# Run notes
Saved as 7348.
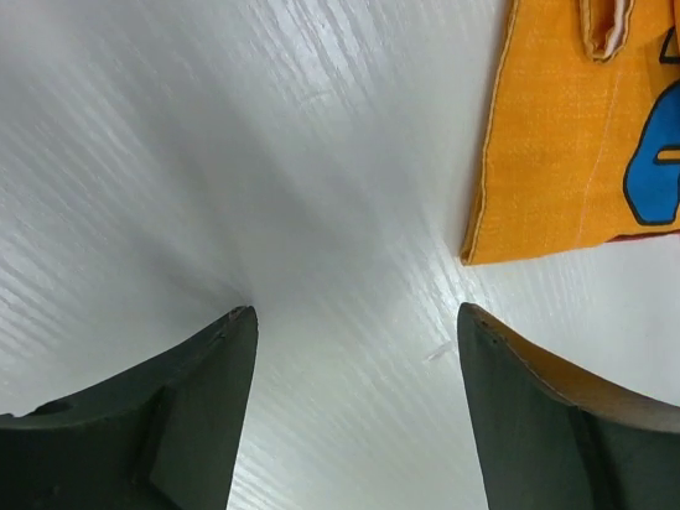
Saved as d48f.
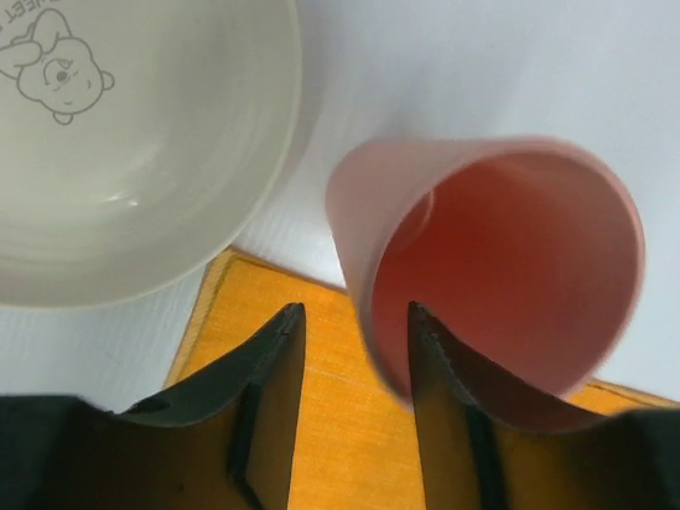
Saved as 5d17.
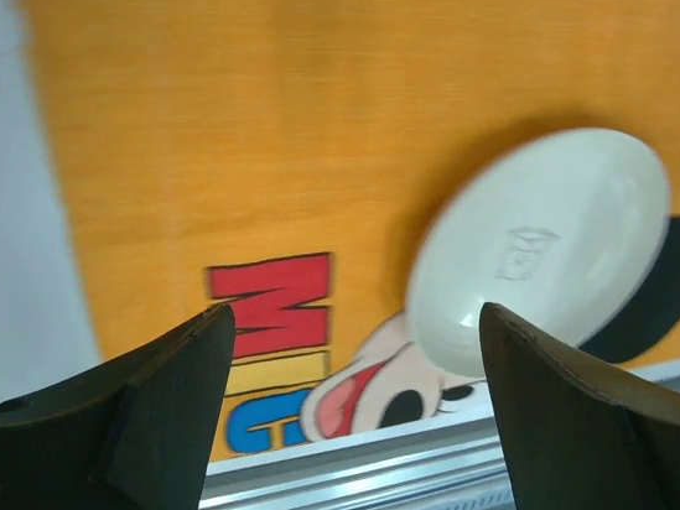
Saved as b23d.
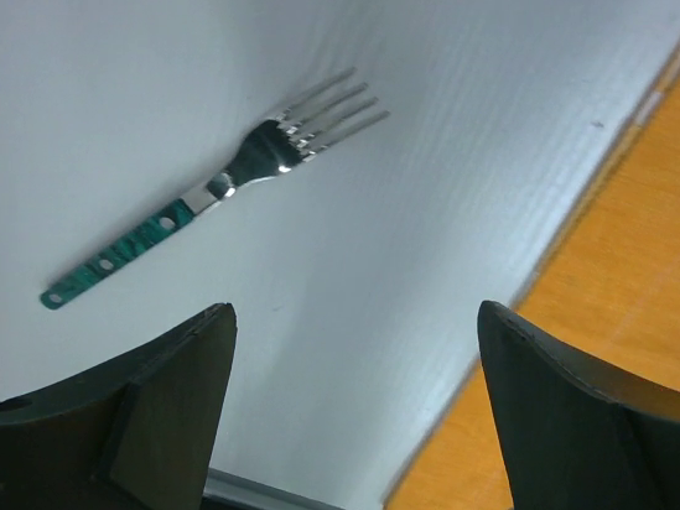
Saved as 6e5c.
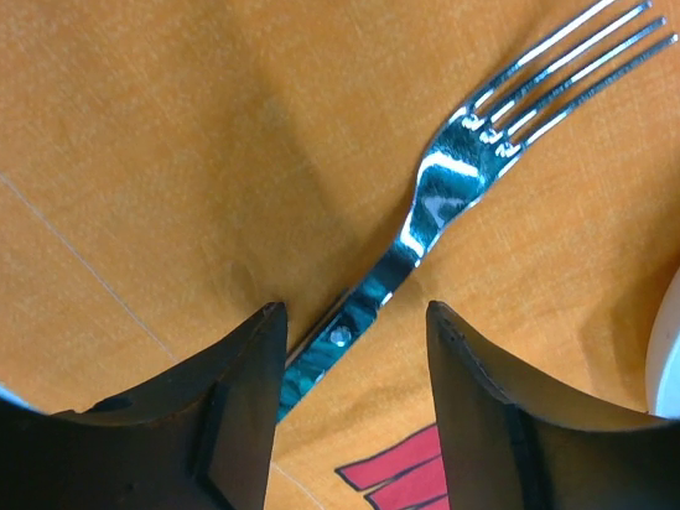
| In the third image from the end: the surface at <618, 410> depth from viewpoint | 6.9 cm |
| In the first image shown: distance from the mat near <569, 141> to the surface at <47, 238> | 15.3 cm |
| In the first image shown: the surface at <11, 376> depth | 12.7 cm |
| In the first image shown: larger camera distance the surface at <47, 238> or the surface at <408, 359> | the surface at <408, 359> |
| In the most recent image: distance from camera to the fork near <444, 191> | 13.2 cm |
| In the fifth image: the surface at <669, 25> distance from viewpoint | 11.5 cm |
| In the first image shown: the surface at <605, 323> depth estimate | 21.5 cm |
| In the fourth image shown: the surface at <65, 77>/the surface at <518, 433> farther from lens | the surface at <65, 77> |
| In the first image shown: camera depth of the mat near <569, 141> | 15.6 cm |
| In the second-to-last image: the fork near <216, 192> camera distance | 21.6 cm |
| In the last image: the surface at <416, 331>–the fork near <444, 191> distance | 5.0 cm |
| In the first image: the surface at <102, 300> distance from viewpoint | 12.6 cm |
